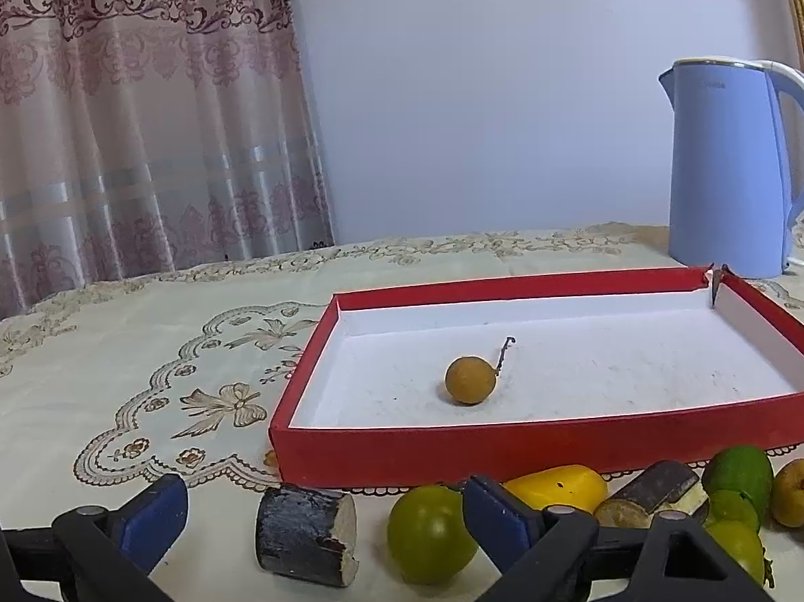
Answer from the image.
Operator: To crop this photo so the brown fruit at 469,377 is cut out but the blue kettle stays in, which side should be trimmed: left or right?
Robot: Left.
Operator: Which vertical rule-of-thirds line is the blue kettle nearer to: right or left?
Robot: Right.
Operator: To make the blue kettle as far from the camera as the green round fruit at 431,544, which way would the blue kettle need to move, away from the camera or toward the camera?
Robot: Toward the camera.
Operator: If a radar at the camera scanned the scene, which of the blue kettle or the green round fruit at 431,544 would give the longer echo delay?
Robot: The blue kettle.
